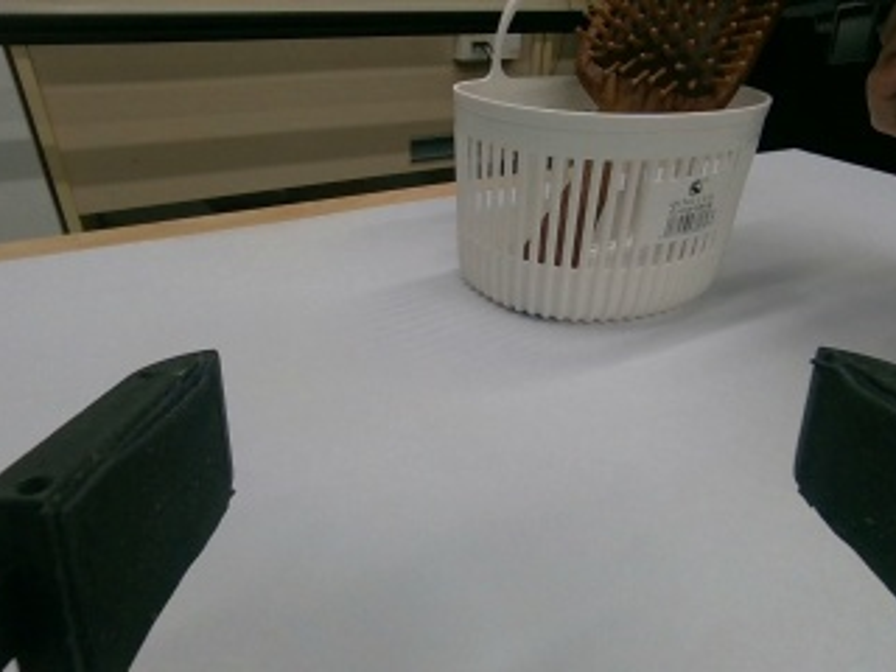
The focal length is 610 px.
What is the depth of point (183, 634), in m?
0.158
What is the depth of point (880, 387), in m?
0.076
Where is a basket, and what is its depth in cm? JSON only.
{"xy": [600, 194], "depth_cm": 26.7}
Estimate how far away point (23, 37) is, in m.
0.852
